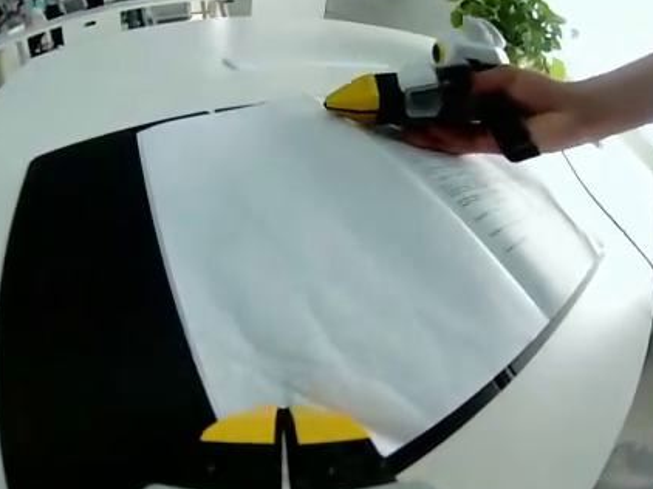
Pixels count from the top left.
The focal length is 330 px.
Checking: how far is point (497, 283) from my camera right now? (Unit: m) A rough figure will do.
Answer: 0.18 metres.
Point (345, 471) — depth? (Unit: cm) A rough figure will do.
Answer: 7 centimetres.
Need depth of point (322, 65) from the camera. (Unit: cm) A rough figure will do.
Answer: 46 centimetres.
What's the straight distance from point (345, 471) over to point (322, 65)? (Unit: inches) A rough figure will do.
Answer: 20 inches.
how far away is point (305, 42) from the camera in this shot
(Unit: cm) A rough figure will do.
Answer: 58 centimetres.
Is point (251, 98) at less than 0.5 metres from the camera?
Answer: Yes.
